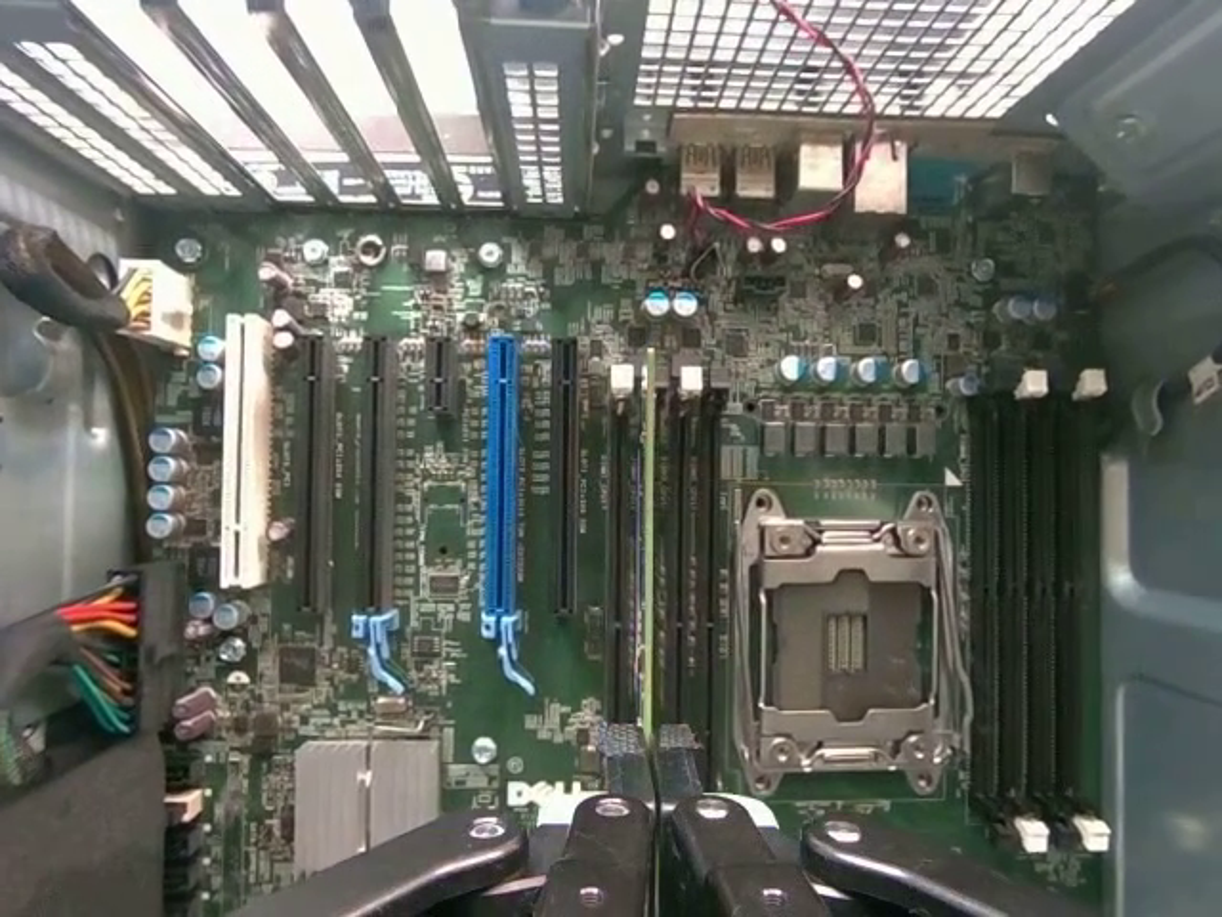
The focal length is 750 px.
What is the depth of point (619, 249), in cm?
25.6
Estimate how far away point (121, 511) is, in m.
0.24
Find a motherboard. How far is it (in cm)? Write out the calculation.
Position in the image: (510, 486)
Edge pixels: (161, 553), (1091, 535)
Size in pixels = √((1091 - 161)² + (553 - 535)²) = 930 px
Actual size ≈ 31.6 cm
Depth = focal length × actual size / size in pixels = 750 × 31.6 / 930 = 25.5 cm
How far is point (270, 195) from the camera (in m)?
0.24
